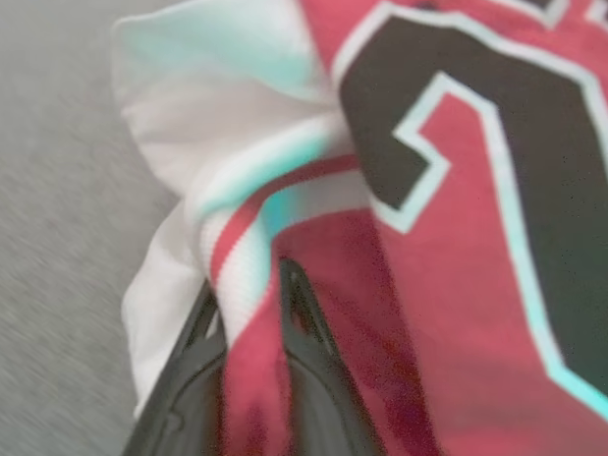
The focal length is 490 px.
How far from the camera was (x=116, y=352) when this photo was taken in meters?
0.150

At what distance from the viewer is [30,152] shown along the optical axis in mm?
215

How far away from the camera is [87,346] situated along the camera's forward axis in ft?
0.500

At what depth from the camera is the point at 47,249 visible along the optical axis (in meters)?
0.178

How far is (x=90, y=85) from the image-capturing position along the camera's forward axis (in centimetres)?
24.4

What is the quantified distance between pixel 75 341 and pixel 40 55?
199mm

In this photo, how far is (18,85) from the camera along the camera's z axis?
25.2 cm

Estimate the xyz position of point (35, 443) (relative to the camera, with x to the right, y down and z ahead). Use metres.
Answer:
(-0.080, 0.065, 0.136)

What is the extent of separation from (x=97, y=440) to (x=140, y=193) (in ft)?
0.309

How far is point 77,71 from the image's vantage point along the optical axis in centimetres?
25.4

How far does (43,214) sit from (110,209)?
0.030m

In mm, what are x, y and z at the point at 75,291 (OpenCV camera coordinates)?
(-82, 23, 165)

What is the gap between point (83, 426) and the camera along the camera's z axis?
5.42 inches

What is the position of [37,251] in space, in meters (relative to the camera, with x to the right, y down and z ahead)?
(-0.103, 0.009, 0.178)

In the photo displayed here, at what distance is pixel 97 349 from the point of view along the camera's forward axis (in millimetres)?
151
